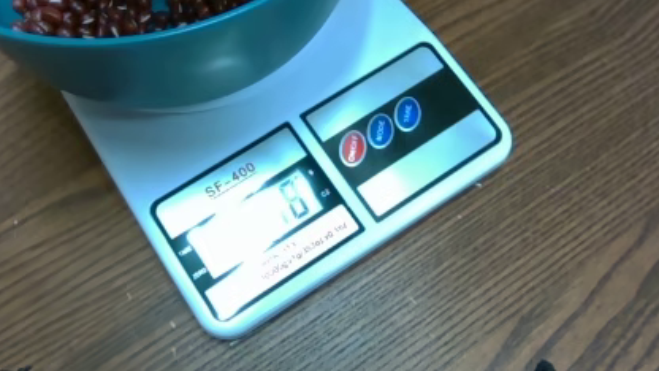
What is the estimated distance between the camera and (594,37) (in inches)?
10.56

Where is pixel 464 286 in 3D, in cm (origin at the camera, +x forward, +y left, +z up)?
(21.3, -5.4, -4.1)

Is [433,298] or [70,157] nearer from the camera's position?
[433,298]

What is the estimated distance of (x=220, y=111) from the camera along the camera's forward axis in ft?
0.716

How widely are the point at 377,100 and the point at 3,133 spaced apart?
17.7cm

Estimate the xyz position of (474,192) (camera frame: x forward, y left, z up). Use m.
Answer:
(0.231, -0.062, -0.004)

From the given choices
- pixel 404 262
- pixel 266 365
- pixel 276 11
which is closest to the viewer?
pixel 276 11

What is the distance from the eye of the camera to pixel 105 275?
0.208 m

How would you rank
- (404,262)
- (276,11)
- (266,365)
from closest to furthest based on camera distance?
(276,11) → (266,365) → (404,262)

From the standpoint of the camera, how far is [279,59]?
18.4 centimetres

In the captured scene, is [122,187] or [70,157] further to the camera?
[70,157]

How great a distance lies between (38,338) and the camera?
195 millimetres

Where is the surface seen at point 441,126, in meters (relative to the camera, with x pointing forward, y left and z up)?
(0.224, -0.046, 0.025)

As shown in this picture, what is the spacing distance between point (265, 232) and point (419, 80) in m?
0.094

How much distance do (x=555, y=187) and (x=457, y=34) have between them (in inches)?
3.54

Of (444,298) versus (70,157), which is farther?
(70,157)

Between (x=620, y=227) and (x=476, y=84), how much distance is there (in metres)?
0.088

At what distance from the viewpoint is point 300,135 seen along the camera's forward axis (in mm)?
216

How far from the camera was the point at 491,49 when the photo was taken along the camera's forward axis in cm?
26.3

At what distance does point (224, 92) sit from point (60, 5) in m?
0.083

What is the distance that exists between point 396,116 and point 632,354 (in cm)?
13.1

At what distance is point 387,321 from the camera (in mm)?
206

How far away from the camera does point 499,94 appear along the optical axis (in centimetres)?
25.3
